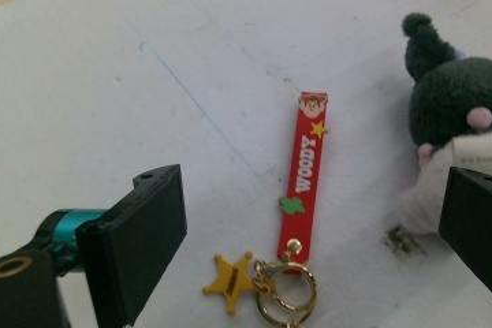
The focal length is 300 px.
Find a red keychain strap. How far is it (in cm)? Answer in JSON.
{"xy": [298, 204], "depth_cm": 16.2}
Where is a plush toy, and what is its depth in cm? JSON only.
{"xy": [479, 96], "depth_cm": 13.6}
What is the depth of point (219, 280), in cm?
14.9
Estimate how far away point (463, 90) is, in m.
0.14
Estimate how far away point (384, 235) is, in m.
0.16
